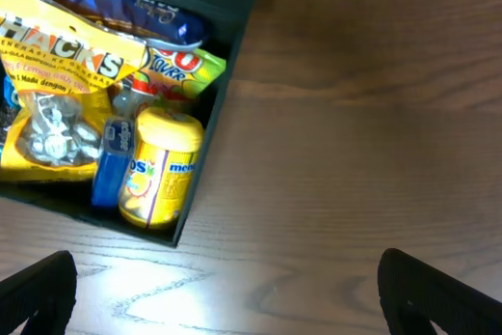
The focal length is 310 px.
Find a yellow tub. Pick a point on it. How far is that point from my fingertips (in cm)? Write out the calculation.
Where the fingertips would meet: at (221, 274), depth ~ 9.5 cm
Yellow tub: at (166, 166), depth ~ 24.4 cm
Ahead = object depth - fingertip depth = 24.4 - 9.5 = 14.9 cm
Right of the fingertips ~ -4.4 cm
Down from the fingertips ~ -3.0 cm
Total distance = sqrt(ahead**2 + right**2 + down**2) = sqrt(14.9**2 + (-4.4)**2 + (-3.0)**2) = 15.8 cm
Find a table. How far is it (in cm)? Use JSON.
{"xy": [380, 132], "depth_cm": 32.5}
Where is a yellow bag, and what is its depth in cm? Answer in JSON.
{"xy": [52, 59], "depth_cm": 24.3}
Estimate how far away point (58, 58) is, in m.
0.244
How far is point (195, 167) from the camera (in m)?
0.235
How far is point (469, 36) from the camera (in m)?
0.323
